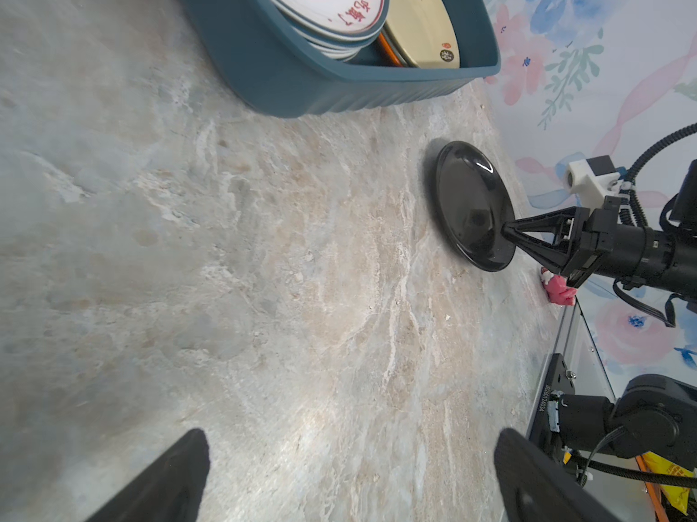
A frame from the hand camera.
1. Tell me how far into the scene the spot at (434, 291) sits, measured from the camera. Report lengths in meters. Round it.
0.30 m
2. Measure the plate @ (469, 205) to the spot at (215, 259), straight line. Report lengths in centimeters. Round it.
31 cm
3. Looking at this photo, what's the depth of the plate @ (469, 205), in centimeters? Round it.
38 cm
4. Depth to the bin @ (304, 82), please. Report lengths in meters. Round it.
0.17 m
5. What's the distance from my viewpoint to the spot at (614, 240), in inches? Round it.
12 in
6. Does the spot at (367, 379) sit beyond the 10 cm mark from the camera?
yep
